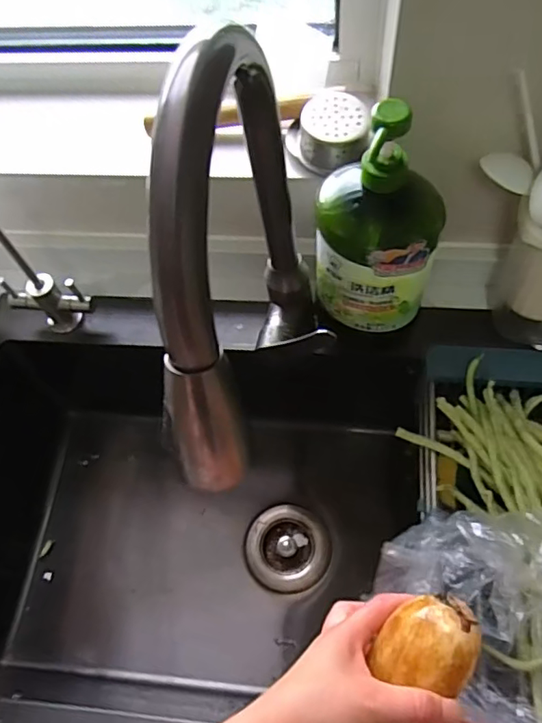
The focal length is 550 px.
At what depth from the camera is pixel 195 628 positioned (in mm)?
1101

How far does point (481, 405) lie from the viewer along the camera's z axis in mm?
556

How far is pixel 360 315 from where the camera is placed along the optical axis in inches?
21.52

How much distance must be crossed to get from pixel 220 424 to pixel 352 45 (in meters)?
0.467

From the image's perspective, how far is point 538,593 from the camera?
442 mm

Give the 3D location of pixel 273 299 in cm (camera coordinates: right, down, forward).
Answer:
(0.2, -6.3, 56.3)

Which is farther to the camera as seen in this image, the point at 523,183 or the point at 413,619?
the point at 523,183

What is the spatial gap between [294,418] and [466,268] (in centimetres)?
43.0

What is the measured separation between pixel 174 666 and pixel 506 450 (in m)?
0.864

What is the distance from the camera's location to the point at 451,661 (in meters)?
0.339

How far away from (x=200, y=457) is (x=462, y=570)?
0.876 feet

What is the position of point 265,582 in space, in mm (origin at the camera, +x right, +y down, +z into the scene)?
(-7, 283, 701)

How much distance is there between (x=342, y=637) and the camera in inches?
14.56

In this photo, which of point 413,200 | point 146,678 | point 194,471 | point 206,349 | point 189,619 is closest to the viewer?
point 206,349

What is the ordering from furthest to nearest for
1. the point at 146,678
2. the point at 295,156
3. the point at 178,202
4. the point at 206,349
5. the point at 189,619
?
1. the point at 189,619
2. the point at 146,678
3. the point at 295,156
4. the point at 206,349
5. the point at 178,202

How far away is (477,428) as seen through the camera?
54.3 cm

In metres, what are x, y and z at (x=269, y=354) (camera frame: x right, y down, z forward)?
(-0.003, -0.011, 0.912)

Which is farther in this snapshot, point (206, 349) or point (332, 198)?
point (332, 198)

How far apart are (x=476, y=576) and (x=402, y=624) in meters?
0.125

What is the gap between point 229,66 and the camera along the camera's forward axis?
0.902 ft

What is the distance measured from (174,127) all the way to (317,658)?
0.322 m

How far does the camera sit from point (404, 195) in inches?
18.02
